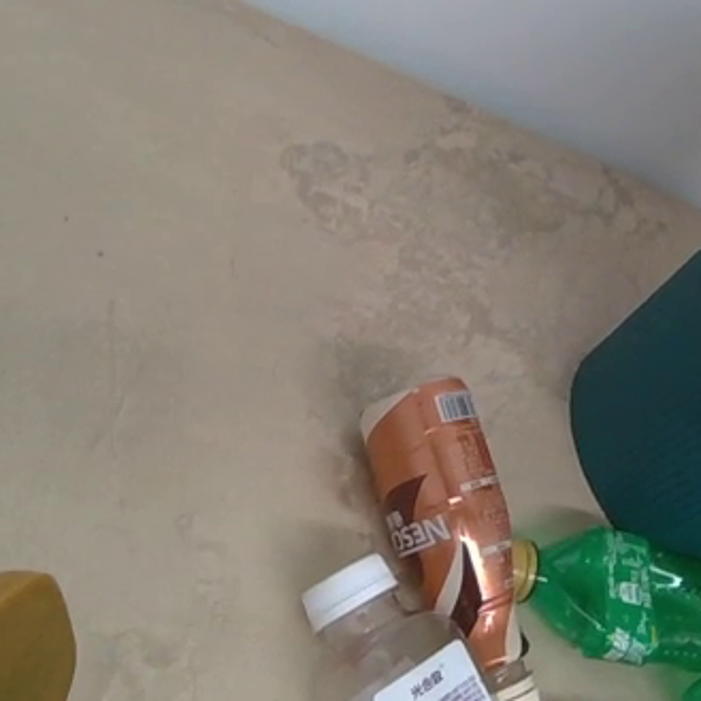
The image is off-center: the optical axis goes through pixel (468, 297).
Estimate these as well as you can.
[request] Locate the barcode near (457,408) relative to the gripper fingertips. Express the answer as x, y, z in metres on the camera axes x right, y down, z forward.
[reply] (-0.006, 0.020, 0.314)
